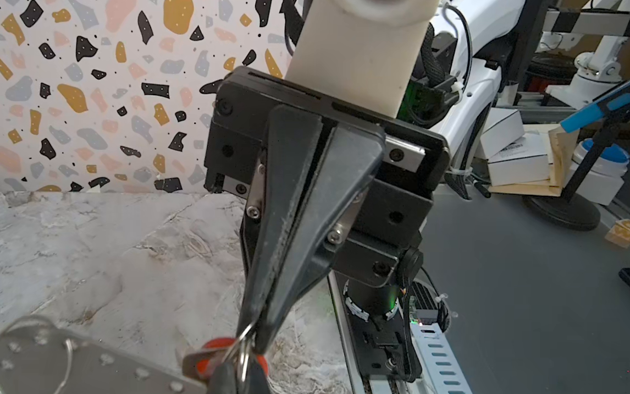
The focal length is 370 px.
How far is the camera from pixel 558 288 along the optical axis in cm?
62.2

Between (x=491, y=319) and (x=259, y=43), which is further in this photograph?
(x=259, y=43)

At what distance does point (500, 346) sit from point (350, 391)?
0.209 meters

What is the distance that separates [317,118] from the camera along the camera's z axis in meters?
0.146

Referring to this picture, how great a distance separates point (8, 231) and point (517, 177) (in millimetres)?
924

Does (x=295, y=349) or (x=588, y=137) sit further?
(x=588, y=137)

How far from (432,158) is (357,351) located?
35.3cm

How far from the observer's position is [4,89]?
0.584 m

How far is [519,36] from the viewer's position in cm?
44.3

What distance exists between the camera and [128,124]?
66.3 centimetres

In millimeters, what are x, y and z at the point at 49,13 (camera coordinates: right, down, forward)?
(-456, -295, 544)

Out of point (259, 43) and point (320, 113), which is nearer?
point (320, 113)

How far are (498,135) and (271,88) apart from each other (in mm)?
740

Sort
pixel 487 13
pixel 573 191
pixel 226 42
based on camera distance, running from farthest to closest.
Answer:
pixel 573 191 → pixel 226 42 → pixel 487 13

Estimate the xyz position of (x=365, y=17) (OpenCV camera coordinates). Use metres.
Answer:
(0.015, -0.053, 0.118)

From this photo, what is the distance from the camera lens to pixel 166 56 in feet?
2.023

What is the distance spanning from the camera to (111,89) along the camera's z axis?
0.624 metres

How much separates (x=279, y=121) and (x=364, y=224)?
6.4 centimetres

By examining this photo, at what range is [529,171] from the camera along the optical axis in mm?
780

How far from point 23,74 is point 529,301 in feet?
2.937

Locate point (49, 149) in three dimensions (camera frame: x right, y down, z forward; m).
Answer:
(-0.541, -0.088, 0.657)

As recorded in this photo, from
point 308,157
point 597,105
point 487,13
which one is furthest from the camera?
point 597,105

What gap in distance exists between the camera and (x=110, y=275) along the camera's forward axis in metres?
0.499
